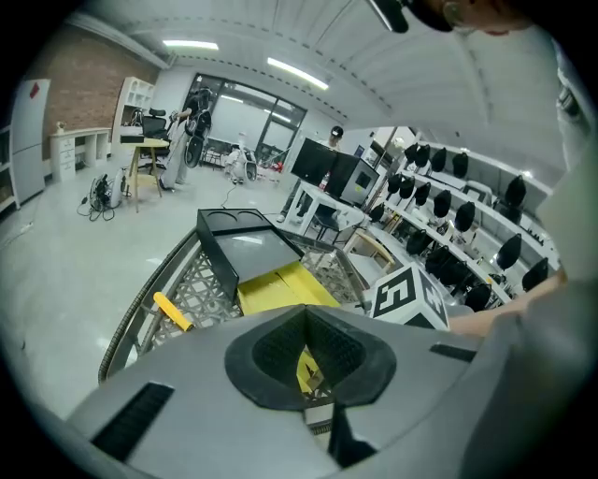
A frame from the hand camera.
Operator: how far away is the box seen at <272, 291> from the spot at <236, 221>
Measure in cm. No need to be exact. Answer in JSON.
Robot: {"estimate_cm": 21}
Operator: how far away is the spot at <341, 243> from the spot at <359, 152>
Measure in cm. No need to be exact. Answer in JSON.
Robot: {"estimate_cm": 371}
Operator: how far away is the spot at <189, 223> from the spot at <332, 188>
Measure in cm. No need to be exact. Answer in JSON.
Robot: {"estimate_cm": 159}
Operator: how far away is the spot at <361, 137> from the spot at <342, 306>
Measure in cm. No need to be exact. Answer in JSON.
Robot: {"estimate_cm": 536}
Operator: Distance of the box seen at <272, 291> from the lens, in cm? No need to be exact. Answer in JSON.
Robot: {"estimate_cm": 32}
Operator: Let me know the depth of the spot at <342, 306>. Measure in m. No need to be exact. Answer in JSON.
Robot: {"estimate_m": 0.40}
